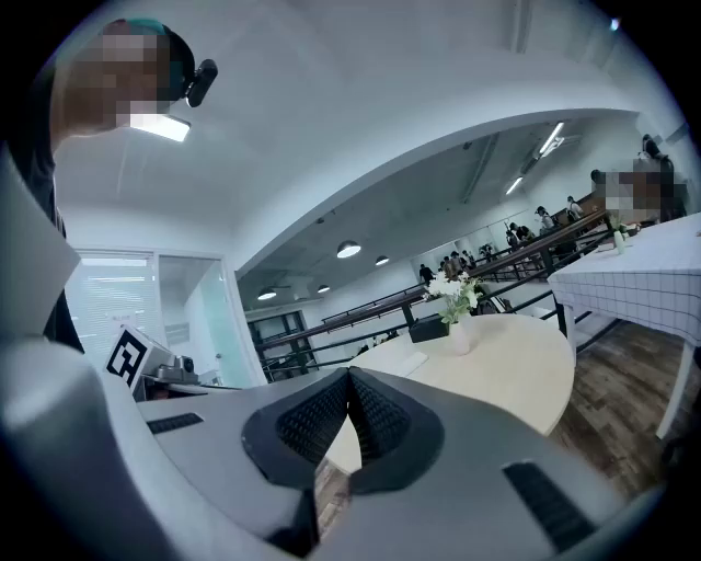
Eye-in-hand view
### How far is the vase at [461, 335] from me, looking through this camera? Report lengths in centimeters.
51.7

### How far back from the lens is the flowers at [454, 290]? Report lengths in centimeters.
52.3

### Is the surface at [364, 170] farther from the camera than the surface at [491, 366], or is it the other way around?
surface at [364, 170]

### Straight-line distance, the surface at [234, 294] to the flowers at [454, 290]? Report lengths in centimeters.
243.2

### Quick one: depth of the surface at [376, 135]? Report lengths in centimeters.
130.8

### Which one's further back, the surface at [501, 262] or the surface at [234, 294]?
surface at [234, 294]

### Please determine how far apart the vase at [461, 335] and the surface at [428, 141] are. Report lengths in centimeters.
160.0

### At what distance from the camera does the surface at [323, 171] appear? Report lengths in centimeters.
155.4

